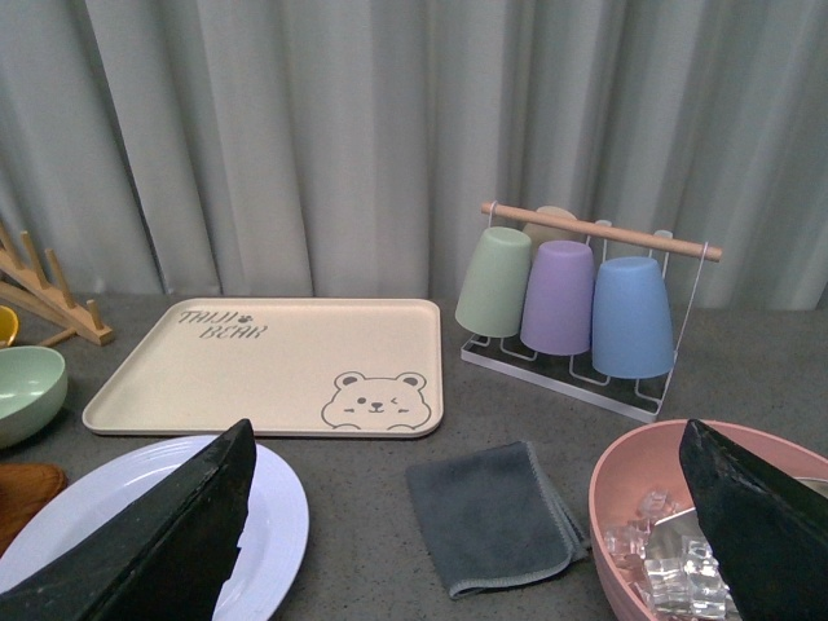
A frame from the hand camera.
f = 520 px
* **the grey cloth at [498, 527] distance (gripper tips):** 357 millimeters
